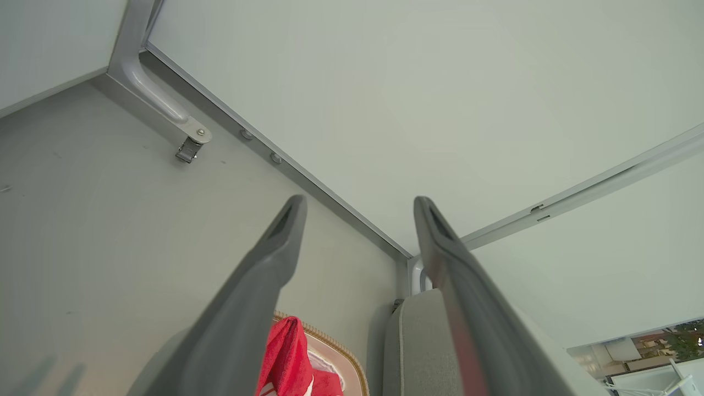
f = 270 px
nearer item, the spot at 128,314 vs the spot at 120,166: the spot at 128,314
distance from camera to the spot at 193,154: 53.9cm
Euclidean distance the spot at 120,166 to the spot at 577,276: 131.6cm
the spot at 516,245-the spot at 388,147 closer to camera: the spot at 388,147
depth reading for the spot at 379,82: 55.5cm
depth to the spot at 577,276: 90.2cm
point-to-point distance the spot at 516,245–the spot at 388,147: 54.1cm
